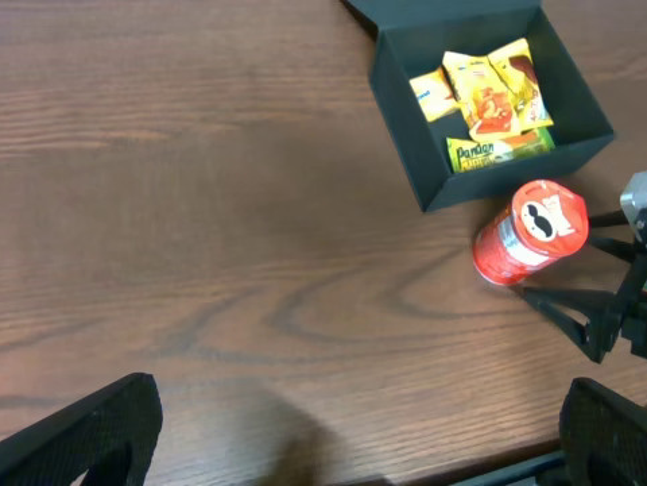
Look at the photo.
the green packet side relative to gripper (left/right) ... right
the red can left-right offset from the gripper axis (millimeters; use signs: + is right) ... 150
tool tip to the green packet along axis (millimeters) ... 400
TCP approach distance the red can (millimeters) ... 264
